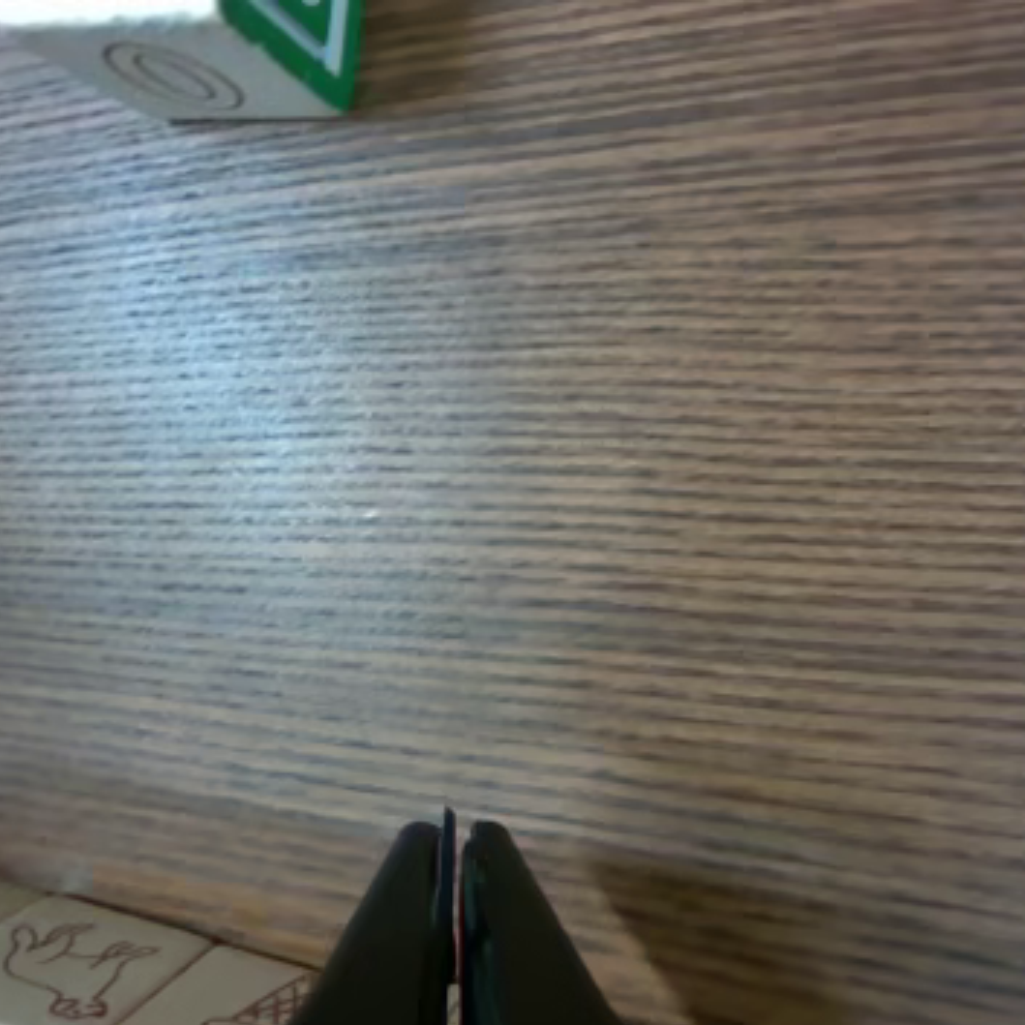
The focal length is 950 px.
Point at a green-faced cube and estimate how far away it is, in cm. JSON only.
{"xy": [195, 59], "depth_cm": 10.4}
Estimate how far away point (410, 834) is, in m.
0.087
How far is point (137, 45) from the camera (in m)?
0.101
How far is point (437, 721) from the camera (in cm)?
12.1
